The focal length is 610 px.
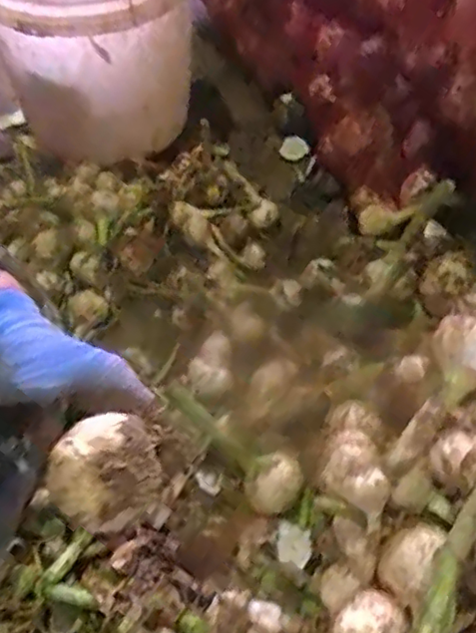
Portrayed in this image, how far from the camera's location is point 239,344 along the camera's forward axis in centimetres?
60.9

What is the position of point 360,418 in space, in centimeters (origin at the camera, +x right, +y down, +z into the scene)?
(9.8, 8.2, 48.8)

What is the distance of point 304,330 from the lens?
0.614m

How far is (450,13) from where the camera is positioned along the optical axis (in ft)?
1.704

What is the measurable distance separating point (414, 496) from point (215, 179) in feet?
1.425

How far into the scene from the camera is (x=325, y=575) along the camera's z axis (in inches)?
18.63

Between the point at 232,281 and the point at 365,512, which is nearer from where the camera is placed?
the point at 365,512

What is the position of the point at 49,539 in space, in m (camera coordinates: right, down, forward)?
(-0.149, 0.177, 0.470)

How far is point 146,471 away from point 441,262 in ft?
1.186

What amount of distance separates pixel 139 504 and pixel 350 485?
6.43 inches

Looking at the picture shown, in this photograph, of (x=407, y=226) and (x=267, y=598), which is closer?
(x=267, y=598)

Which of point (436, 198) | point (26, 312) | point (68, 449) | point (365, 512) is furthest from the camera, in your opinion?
point (436, 198)

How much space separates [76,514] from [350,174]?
0.558 meters

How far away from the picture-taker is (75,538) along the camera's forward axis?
1.576 ft

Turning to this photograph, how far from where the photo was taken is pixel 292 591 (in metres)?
0.491

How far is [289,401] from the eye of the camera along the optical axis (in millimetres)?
541

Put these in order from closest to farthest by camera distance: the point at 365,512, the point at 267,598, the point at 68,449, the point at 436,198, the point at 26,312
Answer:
1. the point at 68,449
2. the point at 26,312
3. the point at 365,512
4. the point at 267,598
5. the point at 436,198

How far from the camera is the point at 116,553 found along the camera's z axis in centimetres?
47.9

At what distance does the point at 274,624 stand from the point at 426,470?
0.169m

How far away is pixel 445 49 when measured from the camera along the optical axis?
0.534 meters

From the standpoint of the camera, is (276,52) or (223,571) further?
(276,52)

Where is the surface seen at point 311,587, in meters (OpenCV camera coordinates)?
(0.061, 0.224, 0.498)

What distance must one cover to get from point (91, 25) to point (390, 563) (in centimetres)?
54.7
